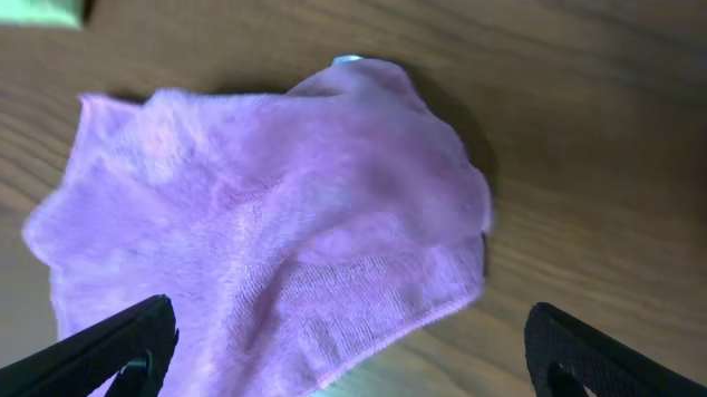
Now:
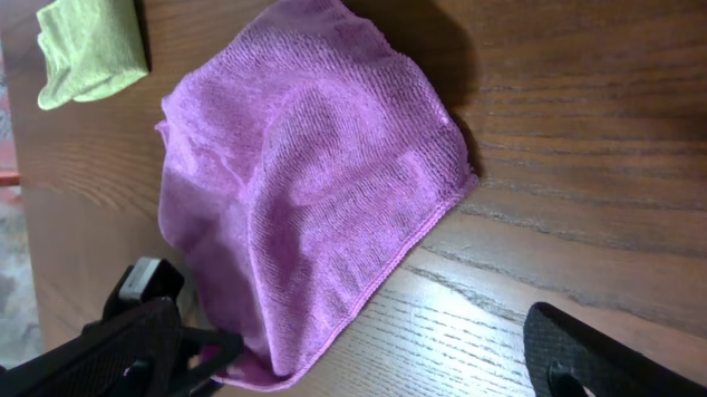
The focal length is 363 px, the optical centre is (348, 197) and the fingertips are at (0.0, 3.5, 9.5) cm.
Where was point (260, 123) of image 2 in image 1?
[291, 166]
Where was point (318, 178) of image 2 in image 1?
[344, 243]
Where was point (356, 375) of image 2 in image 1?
out of view
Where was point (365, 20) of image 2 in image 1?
[447, 125]
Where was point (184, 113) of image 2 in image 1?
[219, 126]
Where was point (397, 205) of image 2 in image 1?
[405, 284]
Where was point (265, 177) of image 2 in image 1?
[299, 231]
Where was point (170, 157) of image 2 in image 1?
[114, 148]
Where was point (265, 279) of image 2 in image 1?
[238, 336]
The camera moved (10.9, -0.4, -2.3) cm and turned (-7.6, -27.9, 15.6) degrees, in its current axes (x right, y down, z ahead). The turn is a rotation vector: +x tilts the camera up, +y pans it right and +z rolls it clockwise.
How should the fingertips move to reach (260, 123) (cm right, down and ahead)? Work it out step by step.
Match in image 1: (291, 166)
Lens distortion: small
Without the rotation = (291, 166) rotated by (7.6, 27.9, -15.6) degrees = (457, 106)
Parallax in x = 457 - 260 = 197 px
Pixels from centre = 457 - 348 = 109 px
Depth = (focal length * move right - pixels from centre * move ahead) / parallax = (363 * 10.9 - 109 * (-2.3)) / 197 = (3956.7 - (-250.7)) / 197 = 4207.4 / 197 = 21.4 cm
Right of the camera = (x - centre x) * depth / focal length = (260 - 348) * 21.4 / 363 = -5.2 cm
Down from the camera = (y - centre y) * depth / focal length = (123 - 197) * 21.4 / 363 = -4.4 cm
From the fingertips = (right, down, depth) - fingertips = (-5.2, -4.4, 21.4) - (0.0, 3.5, 9.5) = (-5.2, -7.9, 11.9) cm
Would the fingertips close on that exact spot? no
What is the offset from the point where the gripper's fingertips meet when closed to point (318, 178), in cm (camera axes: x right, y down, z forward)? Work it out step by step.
Match in image 1: (344, 243)
Lens distortion: small
Without the rotation = (344, 243) rotated by (7.6, 27.9, -15.6) degrees = (540, 170)
Parallax in x = 540 - 318 = 222 px
Pixels from centre = 540 - 348 = 192 px
Depth = (focal length * move right - pixels from centre * move ahead) / parallax = (363 * 10.9 - 192 * (-2.3)) / 222 = (3956.7 - (-441.6)) / 222 = 4398.3 / 222 = 19.8 cm
Right of the camera = (x - centre x) * depth / focal length = (318 - 348) * 19.8 / 363 = -1.6 cm
Down from the camera = (y - centre y) * depth / focal length = (178 - 197) * 19.8 / 363 = -1.0 cm
From the fingertips = (right, down, depth) - fingertips = (-1.6, -1.0, 19.8) - (0.0, 3.5, 9.5) = (-1.6, -4.5, 10.3) cm
Would the fingertips close on that exact spot? no
